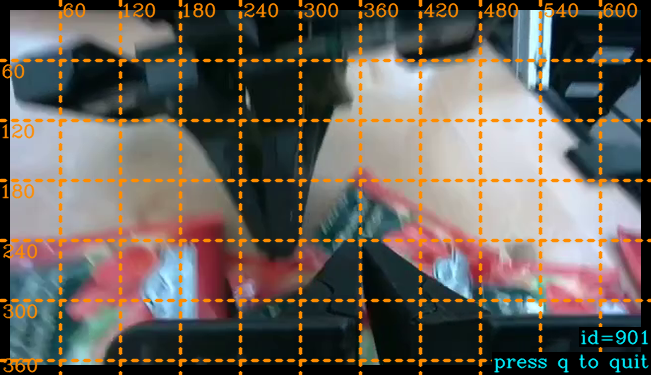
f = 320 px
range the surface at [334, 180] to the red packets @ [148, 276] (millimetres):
95
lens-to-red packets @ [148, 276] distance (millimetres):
117
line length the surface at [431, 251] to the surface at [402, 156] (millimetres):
66
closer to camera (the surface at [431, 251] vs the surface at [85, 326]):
surface at [85, 326]
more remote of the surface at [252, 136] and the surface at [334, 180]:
surface at [334, 180]
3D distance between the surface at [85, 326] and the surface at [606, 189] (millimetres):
258
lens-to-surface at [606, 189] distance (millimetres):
182
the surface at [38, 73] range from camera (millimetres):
119
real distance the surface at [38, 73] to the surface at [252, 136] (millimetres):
83
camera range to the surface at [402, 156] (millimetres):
186
